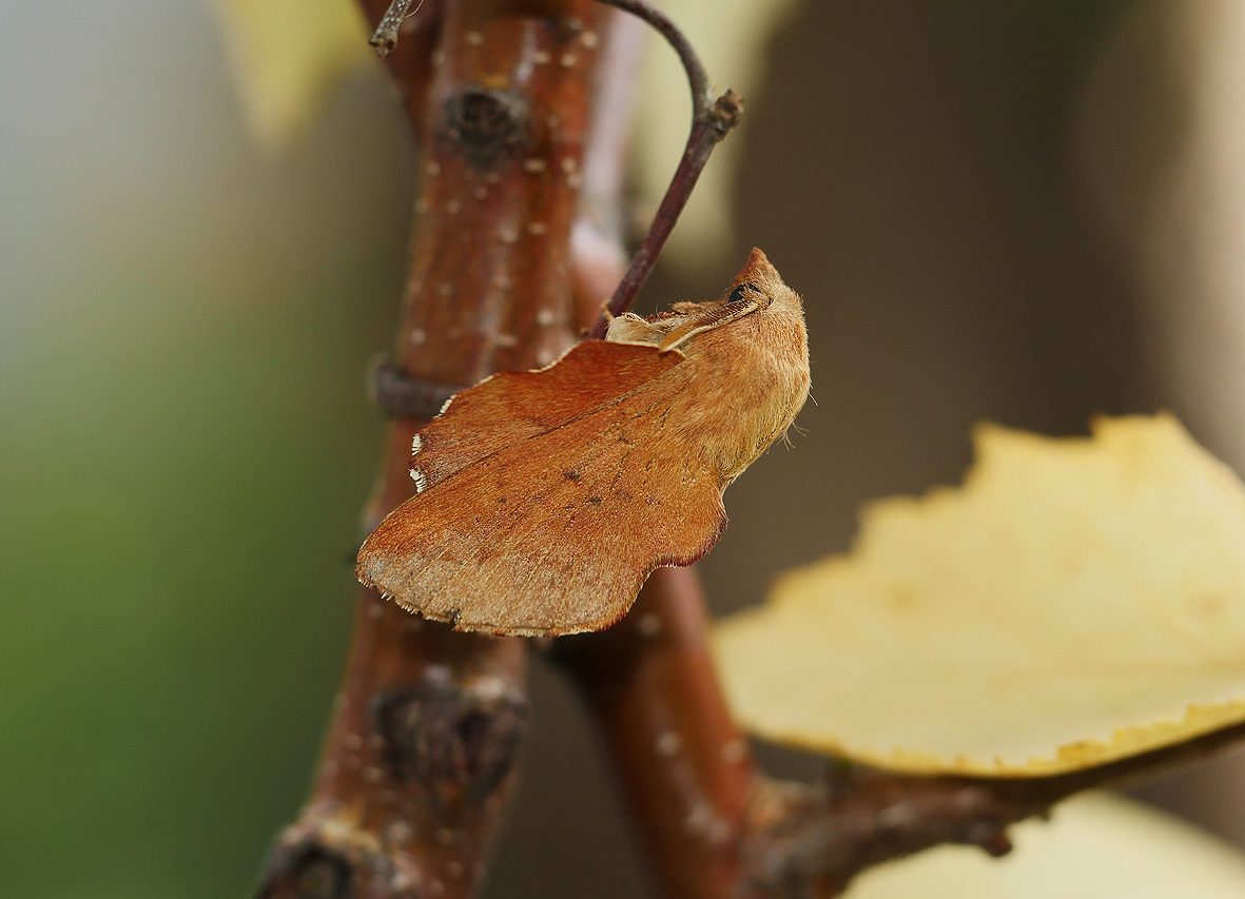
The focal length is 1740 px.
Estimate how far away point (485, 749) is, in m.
0.103
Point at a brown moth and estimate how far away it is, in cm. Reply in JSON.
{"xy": [594, 466], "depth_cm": 7.0}
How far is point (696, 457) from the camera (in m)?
0.071
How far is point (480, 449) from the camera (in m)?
0.071
